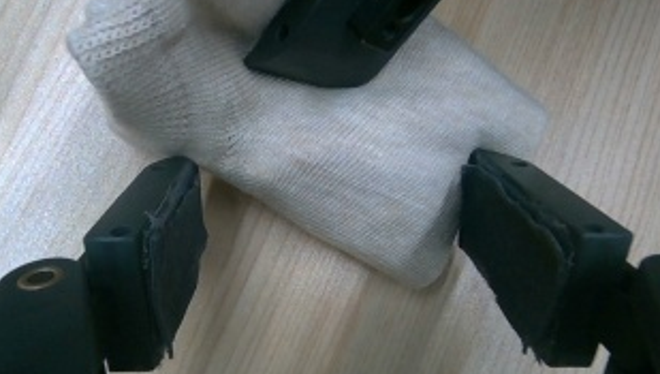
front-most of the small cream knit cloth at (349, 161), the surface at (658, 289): surface at (658, 289)
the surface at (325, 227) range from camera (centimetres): 9.3
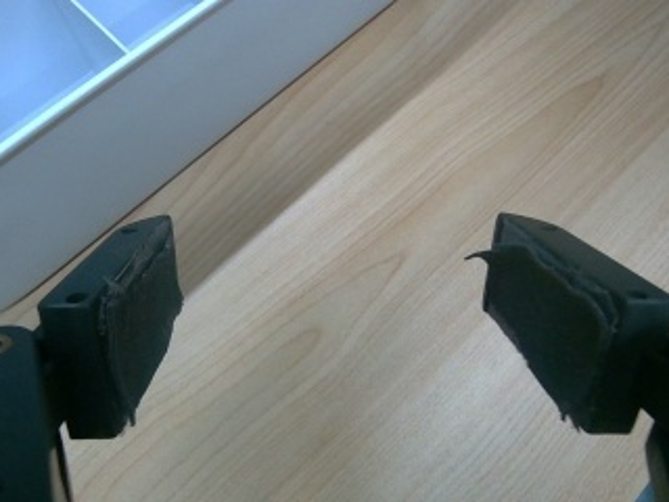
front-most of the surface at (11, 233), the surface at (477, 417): surface at (11, 233)
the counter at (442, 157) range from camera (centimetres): 21.4
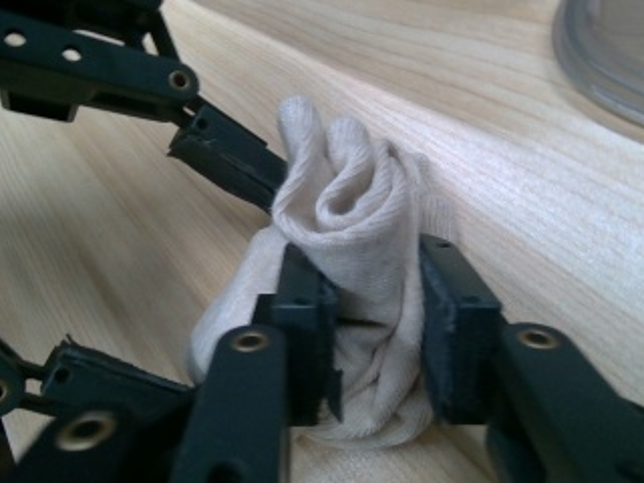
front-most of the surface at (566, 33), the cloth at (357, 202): cloth at (357, 202)
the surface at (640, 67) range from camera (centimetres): 11.2
